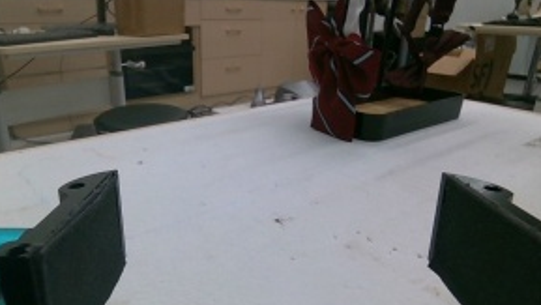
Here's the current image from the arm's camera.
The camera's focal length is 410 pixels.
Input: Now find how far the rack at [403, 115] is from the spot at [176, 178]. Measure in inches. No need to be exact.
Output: approx 10 inches
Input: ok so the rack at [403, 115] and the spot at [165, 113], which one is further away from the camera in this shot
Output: The spot at [165, 113] is farther.
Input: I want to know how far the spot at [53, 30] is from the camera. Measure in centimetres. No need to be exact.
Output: Depth: 156 centimetres.
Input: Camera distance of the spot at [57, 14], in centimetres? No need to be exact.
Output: The spot at [57, 14] sits about 225 centimetres away.
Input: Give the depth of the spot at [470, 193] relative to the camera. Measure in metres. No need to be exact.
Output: Looks like 0.09 metres.
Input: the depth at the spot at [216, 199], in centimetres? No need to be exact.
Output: Depth: 30 centimetres.
